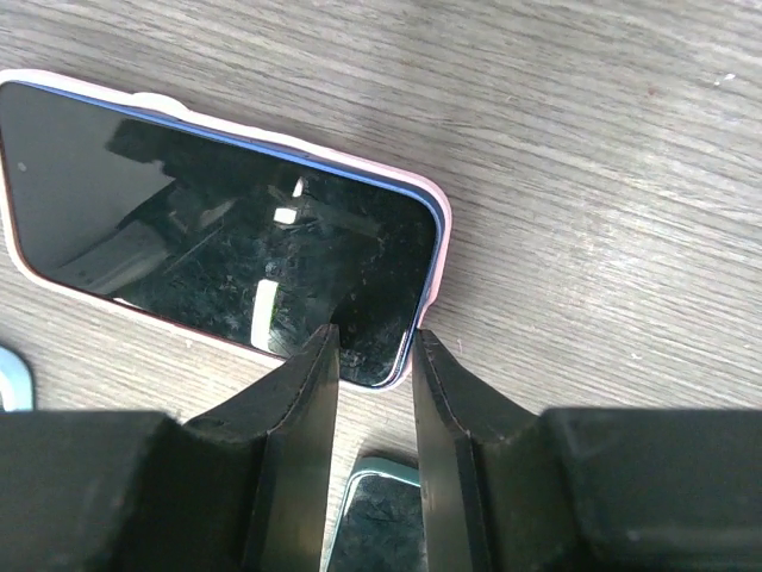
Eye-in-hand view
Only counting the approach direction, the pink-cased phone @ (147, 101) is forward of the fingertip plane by 4.7 centimeters.
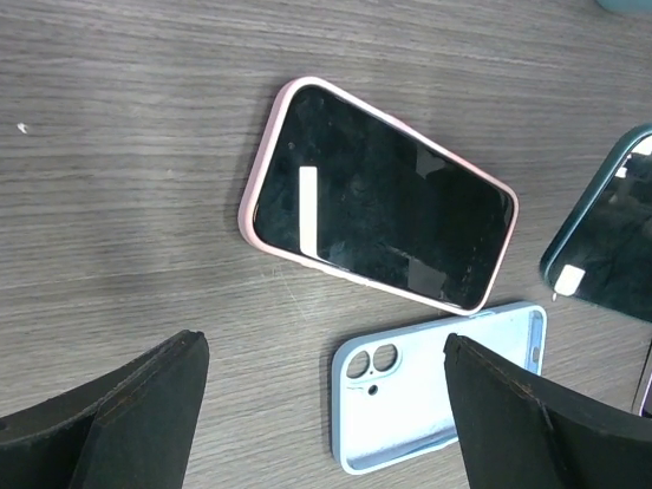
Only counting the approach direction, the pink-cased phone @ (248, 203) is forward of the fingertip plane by 6.3 centimeters.
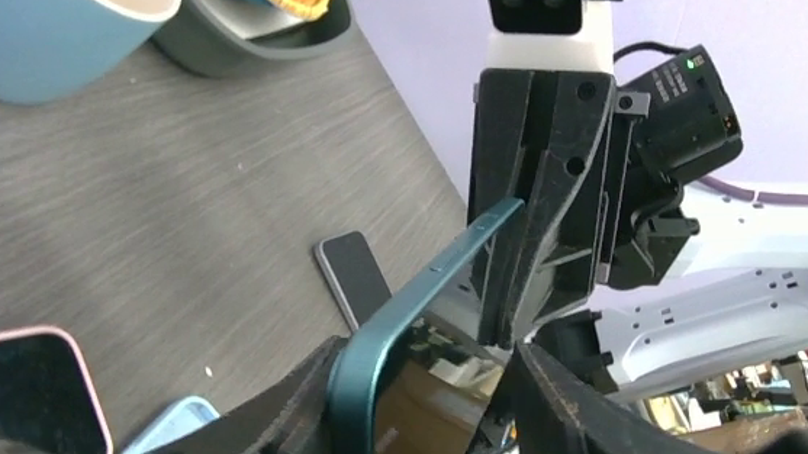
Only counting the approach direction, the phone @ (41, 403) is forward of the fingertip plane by 3.8 centimeters.
